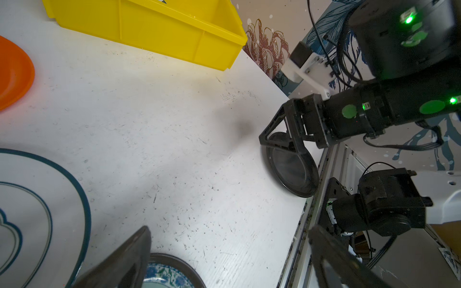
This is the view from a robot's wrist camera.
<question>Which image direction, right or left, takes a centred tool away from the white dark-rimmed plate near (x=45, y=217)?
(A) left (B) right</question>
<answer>B</answer>
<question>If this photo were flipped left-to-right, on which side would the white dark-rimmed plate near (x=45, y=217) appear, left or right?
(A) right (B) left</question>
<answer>A</answer>
